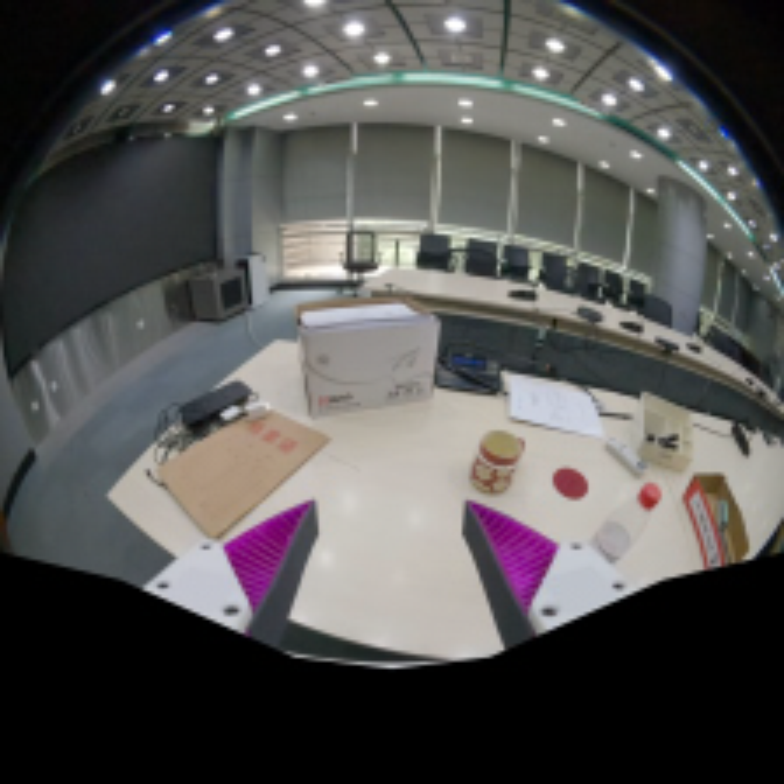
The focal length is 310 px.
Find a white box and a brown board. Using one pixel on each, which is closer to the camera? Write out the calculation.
White box: at (365, 358), depth ≈ 67.8 cm
Brown board: at (239, 467), depth ≈ 55.2 cm
Compare the depths: 55.2 < 67.8
Closer: brown board
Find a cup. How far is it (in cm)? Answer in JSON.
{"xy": [498, 456], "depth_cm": 50.0}
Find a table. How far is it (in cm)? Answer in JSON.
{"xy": [369, 491], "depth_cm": 53.9}
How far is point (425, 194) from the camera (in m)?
4.323
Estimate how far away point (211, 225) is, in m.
3.286
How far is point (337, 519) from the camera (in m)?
0.478
